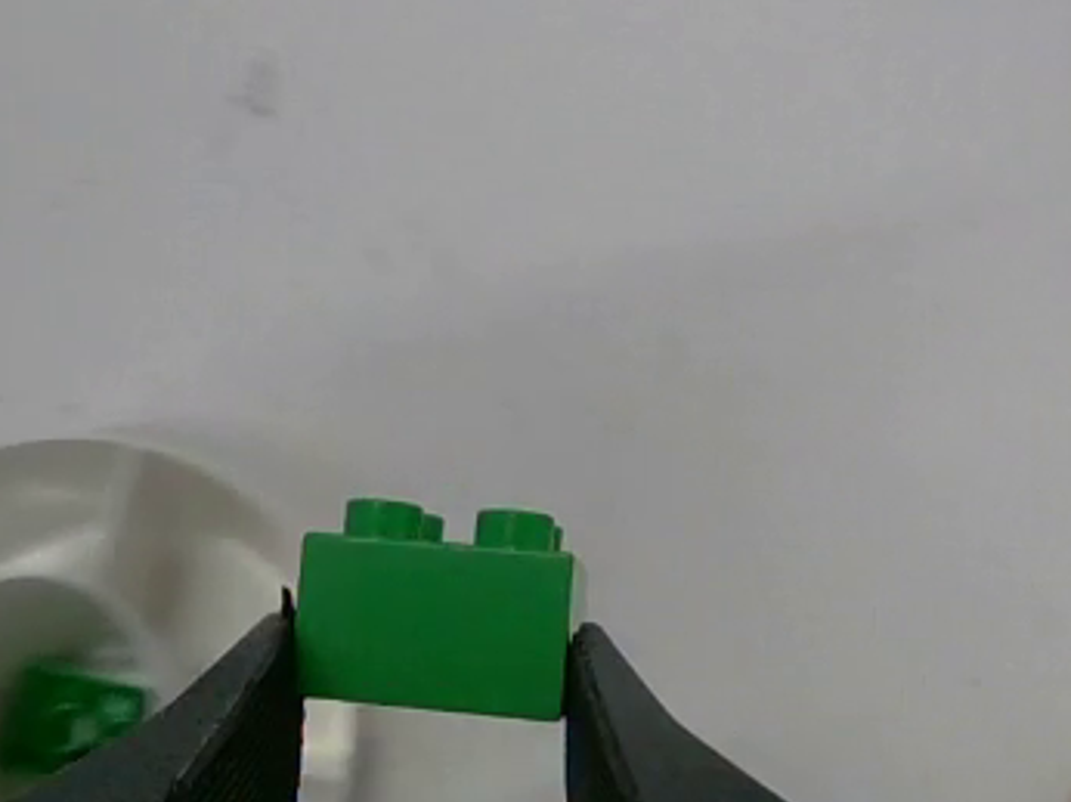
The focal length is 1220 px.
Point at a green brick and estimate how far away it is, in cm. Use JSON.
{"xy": [413, 620], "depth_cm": 13.8}
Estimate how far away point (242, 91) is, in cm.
46.0
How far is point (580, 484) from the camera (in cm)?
42.3
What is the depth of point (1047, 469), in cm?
43.6
